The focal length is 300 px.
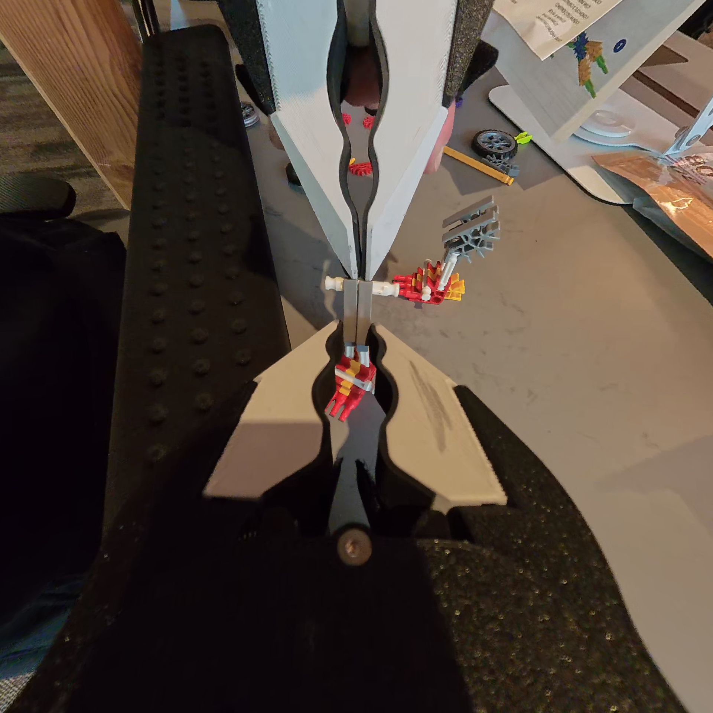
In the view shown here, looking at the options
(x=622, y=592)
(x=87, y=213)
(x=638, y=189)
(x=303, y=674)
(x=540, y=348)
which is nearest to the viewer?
(x=303, y=674)

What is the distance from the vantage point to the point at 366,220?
114 millimetres

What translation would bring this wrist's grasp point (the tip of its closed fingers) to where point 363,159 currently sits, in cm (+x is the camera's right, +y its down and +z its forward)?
(0.7, -18.0, 14.4)

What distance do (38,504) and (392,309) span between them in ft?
0.822

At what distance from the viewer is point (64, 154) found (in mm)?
1469

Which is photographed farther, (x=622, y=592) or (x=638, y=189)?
(x=638, y=189)

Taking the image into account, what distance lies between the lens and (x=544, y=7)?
186 millimetres

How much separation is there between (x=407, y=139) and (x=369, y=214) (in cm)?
2.6

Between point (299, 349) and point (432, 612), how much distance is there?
3.36 inches

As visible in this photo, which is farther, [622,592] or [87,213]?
[87,213]

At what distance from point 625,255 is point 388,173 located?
25.0 cm

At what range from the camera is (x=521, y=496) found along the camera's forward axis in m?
0.064

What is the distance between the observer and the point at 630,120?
31.9 cm

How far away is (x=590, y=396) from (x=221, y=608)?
21.9 cm

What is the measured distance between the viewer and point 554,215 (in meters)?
0.265

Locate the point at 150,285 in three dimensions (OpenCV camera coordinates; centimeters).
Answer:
(-13.4, -4.7, 19.5)

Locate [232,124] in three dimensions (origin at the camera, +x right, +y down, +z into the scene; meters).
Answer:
(-0.115, -0.216, 0.278)

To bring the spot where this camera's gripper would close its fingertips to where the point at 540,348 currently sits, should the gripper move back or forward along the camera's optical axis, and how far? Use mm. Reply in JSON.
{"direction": "forward", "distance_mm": 50}

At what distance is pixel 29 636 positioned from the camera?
248 mm

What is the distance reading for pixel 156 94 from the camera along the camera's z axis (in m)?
0.301

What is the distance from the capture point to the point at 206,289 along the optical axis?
193 mm

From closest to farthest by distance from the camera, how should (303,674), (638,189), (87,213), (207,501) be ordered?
(303,674) < (207,501) < (638,189) < (87,213)

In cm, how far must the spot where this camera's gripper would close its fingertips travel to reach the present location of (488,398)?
9.6

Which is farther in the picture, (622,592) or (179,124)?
(179,124)

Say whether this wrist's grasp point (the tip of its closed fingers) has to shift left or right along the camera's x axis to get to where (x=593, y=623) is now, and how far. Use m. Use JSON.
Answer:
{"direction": "right", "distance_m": 0.036}

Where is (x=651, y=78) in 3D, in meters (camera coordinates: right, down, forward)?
(0.385, -0.364, 0.391)

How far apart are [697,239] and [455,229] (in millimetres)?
211
